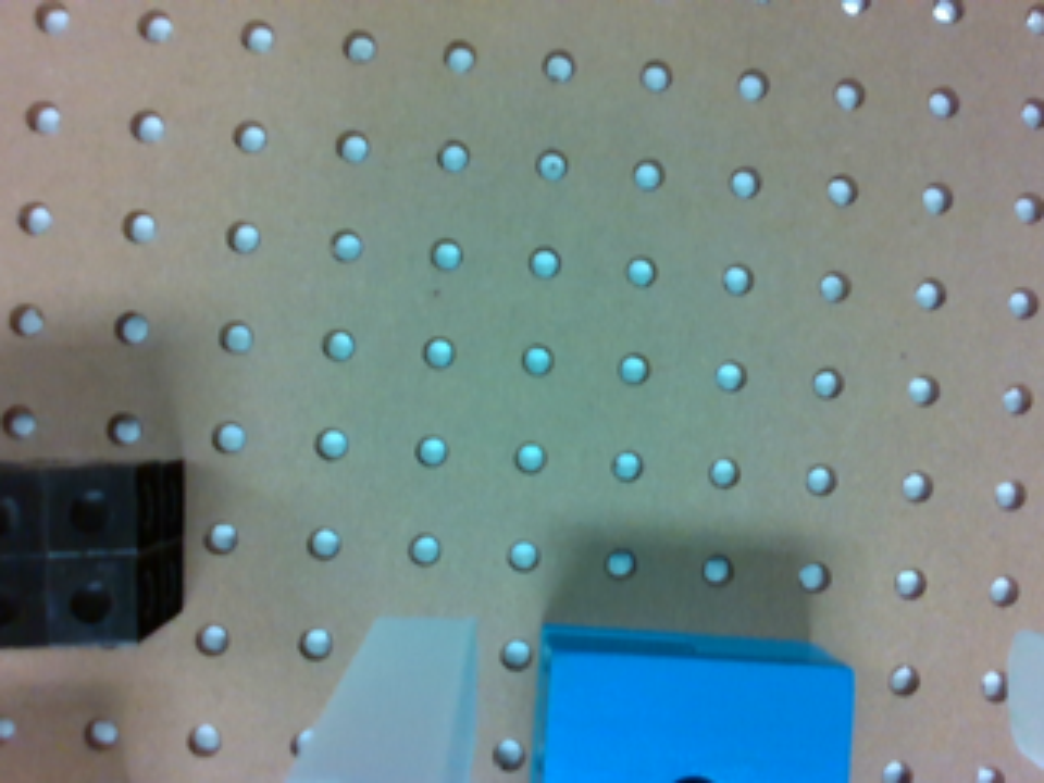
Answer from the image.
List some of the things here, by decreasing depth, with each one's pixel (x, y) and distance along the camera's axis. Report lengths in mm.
blue box: [614, 706]; 228 mm
black plastic block: [112, 507]; 213 mm
black plastic block: [106, 598]; 213 mm
black plastic block: [21, 487]; 212 mm
black plastic block: [21, 579]; 212 mm

